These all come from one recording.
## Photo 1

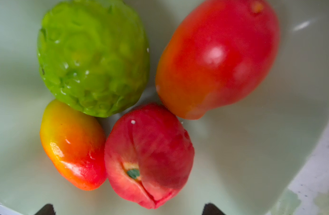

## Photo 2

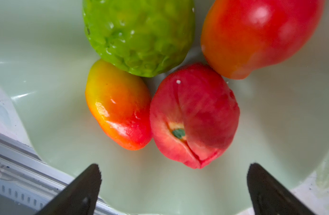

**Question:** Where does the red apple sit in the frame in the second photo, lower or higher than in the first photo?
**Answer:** Higher.

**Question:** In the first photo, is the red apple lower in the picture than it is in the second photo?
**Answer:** Yes.

